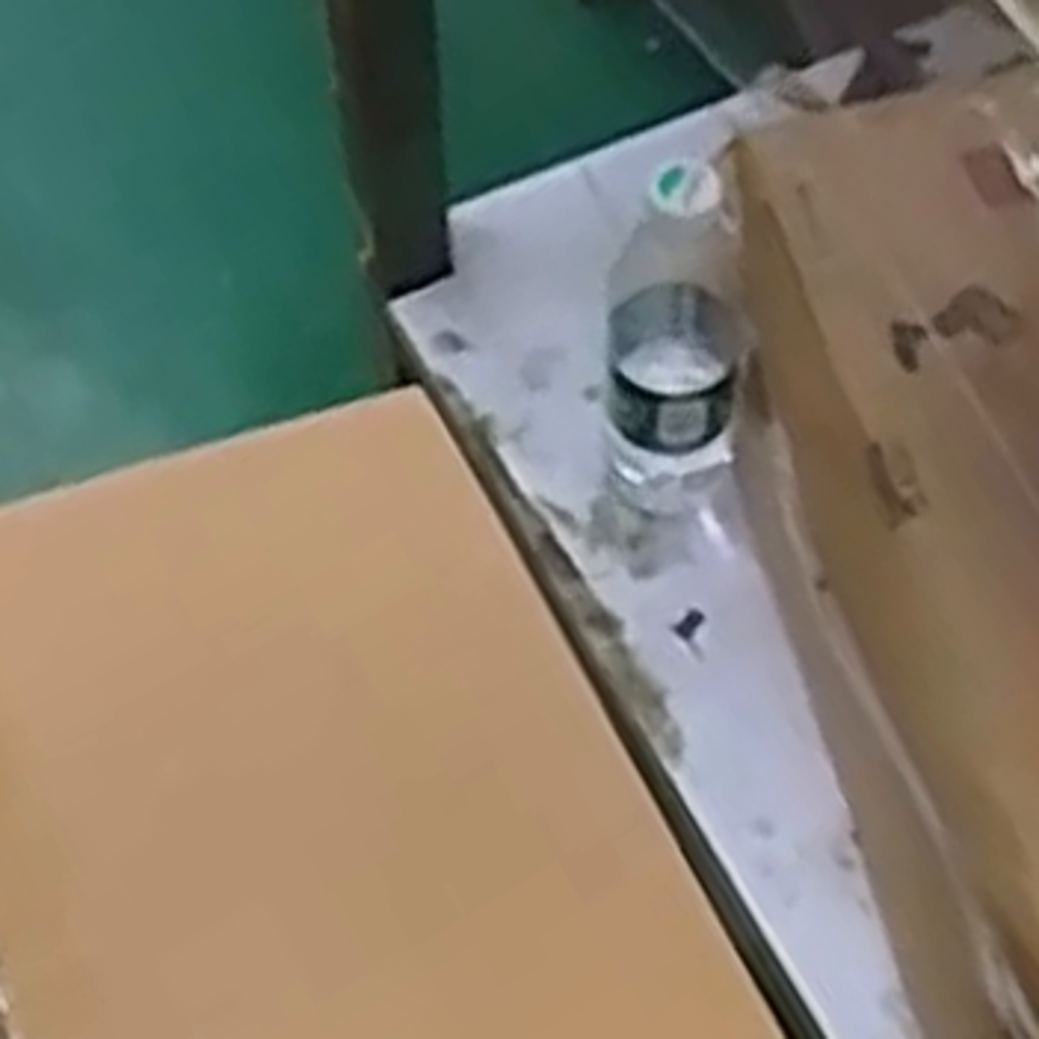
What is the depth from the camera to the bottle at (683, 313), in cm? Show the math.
Edges: (674, 159), (674, 515)
Real span parallel to the image plane ≈ 17.0 cm
Span in pixels = 515 − 159 = 356 px
Focal length ≈ 2120 px
Distance = focal length × real span / span in pixels = 2120 × 17.0 / 356 = 101.2 cm
